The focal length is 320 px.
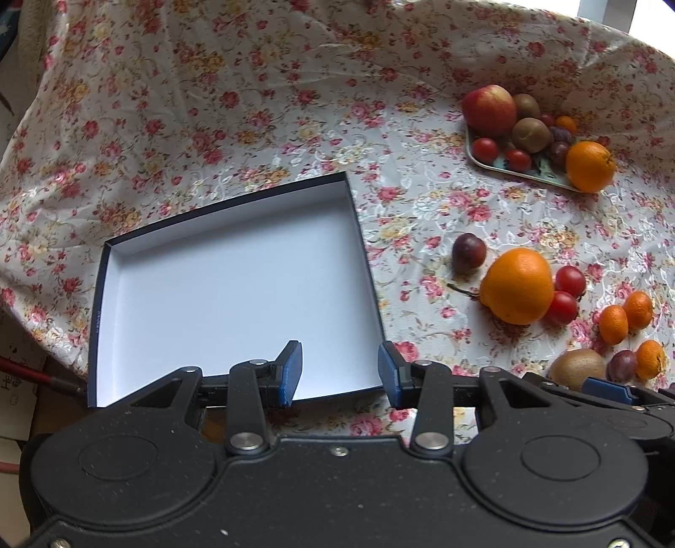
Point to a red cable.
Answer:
(25, 369)

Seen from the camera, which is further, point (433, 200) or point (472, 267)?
point (433, 200)

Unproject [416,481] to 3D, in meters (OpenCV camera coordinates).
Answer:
(0.014, 0.039, 0.049)

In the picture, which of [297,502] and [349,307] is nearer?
[297,502]

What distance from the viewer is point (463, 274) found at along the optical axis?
295 millimetres

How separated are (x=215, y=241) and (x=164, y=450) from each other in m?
0.319

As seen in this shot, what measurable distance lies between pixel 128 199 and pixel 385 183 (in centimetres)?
36.3

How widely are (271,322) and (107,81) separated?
15.41 inches

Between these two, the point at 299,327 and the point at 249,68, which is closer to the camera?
the point at 299,327

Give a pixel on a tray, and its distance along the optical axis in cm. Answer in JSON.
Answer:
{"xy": [523, 171], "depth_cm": 33.0}

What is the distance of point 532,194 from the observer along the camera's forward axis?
1.070ft

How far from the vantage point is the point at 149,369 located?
0.289 m

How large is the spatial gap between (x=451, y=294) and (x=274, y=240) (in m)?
0.190

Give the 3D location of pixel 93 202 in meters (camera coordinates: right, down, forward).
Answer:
(-0.343, -0.100, 0.327)

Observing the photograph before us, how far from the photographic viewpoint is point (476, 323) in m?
0.272

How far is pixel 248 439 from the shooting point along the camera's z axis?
6.0 cm

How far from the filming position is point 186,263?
33.6 centimetres

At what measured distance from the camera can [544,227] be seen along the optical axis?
0.995ft

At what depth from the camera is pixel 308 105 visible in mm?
403
